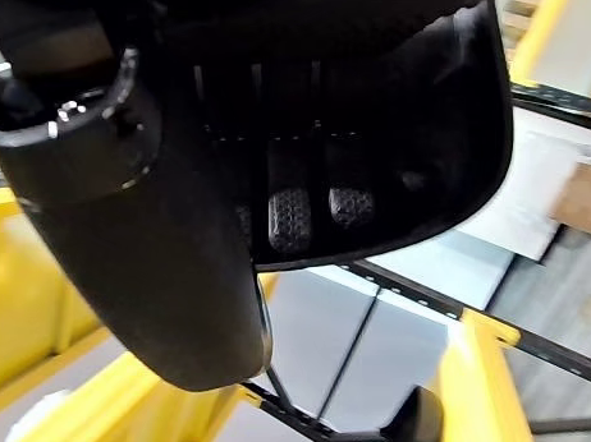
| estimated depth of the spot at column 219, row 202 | 66 mm |
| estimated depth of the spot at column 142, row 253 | 59 mm |
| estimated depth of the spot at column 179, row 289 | 67 mm |
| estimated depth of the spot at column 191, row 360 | 83 mm |
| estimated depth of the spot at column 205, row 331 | 77 mm |
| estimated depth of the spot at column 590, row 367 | 749 mm |
